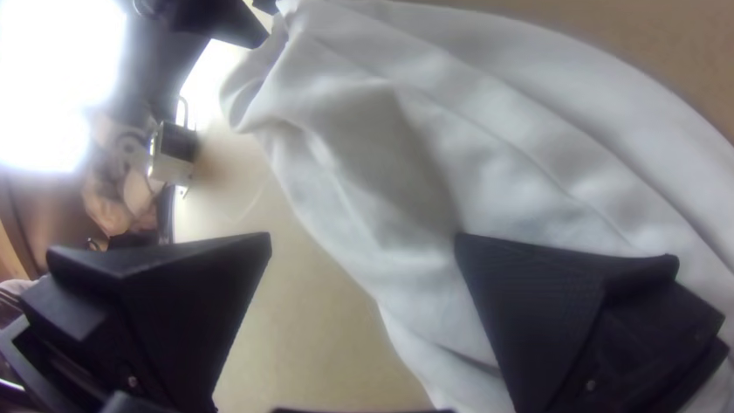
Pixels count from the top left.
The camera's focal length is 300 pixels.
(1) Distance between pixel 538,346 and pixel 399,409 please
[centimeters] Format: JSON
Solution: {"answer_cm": 11.1}
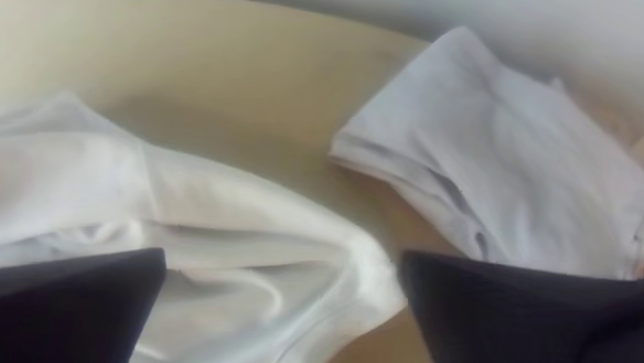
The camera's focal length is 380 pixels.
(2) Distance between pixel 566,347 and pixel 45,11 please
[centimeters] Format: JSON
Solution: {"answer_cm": 56.1}
